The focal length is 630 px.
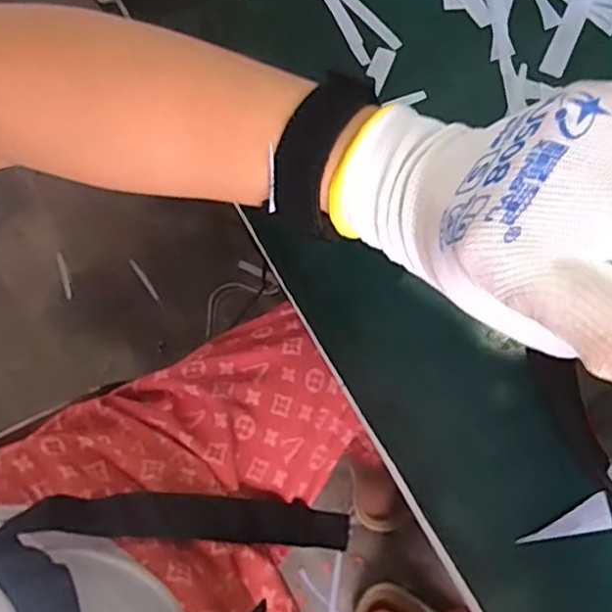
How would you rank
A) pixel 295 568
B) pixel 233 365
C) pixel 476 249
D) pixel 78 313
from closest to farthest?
pixel 476 249
pixel 233 365
pixel 295 568
pixel 78 313

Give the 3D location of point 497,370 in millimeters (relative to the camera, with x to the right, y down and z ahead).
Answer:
(104, 34, 338)

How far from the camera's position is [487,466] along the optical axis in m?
0.324

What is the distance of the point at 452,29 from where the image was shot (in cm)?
39.1

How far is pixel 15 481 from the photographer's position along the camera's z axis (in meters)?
0.501

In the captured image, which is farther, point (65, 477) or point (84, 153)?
point (65, 477)

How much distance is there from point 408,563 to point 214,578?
60.1 cm

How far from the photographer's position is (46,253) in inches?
50.46

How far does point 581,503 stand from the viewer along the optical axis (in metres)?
0.307

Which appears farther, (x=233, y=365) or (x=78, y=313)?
(x=78, y=313)

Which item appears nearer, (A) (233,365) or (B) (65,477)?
(B) (65,477)

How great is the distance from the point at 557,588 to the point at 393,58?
31.0 centimetres

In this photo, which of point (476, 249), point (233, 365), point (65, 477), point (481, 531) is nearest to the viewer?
point (476, 249)

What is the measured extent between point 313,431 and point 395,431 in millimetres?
254

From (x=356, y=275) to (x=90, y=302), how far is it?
1.010 meters

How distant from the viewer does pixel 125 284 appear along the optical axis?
1262 millimetres

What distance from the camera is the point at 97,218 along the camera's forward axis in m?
1.282

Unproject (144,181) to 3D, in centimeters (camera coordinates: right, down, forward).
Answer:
(-7.0, -5.6, 28.2)

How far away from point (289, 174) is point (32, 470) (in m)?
0.358

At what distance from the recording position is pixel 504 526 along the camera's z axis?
1.022 feet

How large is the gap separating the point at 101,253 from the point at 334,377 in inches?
32.49

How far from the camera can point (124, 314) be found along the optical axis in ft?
4.079

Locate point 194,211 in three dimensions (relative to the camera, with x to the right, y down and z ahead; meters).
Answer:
(-0.216, -0.191, 1.260)
